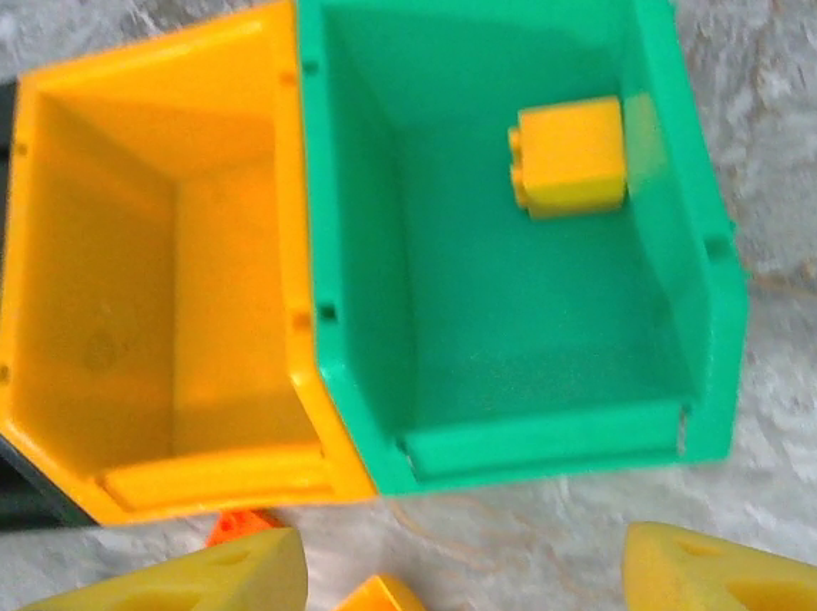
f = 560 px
Query: Poking the green bin at (699, 285) so it moves away from the image's vertical centre line: right or left side?
Result: left
Query: Because of the yellow lego at (571, 157), which side of the frame is the safe lane, left or right?
Result: left
Query: After a vertical cut through the gripper's center, which piece, left or right, should I keep to hold on to the yellow lego at (571, 157)?
Result: right
